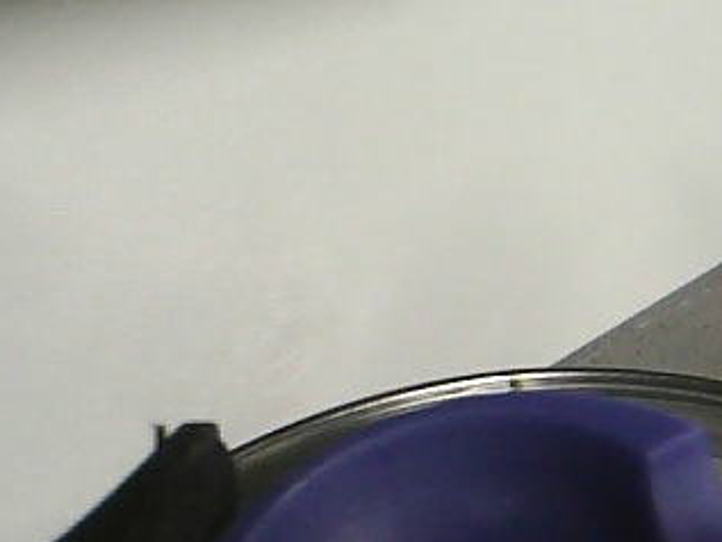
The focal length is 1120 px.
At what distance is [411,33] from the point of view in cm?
47.7

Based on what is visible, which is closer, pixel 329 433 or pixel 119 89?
pixel 329 433

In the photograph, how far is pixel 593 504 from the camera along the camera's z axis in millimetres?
104

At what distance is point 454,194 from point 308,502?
425mm

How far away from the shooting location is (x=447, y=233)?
1.741 feet

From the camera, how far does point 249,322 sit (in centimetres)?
47.6

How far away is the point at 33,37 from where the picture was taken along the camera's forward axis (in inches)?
15.01

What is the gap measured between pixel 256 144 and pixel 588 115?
0.657ft

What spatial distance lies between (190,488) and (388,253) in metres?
0.413

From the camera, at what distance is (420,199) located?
513 mm

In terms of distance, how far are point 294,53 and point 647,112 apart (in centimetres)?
23.8

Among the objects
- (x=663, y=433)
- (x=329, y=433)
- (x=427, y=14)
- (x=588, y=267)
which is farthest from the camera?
(x=588, y=267)

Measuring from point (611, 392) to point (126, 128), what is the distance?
0.271 meters

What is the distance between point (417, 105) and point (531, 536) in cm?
40.1

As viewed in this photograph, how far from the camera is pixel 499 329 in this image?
57.9cm

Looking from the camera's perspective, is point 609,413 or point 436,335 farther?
point 436,335

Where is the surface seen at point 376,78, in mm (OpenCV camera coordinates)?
(6, -81, 474)

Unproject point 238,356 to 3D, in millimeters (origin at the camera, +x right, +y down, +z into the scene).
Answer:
(-50, 35, 478)

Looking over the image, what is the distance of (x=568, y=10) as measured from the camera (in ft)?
1.743

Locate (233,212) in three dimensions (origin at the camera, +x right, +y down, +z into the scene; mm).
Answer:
(-50, -23, 452)

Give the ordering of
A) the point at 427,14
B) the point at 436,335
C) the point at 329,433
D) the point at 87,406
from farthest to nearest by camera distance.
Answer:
1. the point at 436,335
2. the point at 427,14
3. the point at 87,406
4. the point at 329,433

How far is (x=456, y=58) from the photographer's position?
498 mm

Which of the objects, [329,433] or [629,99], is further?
[629,99]
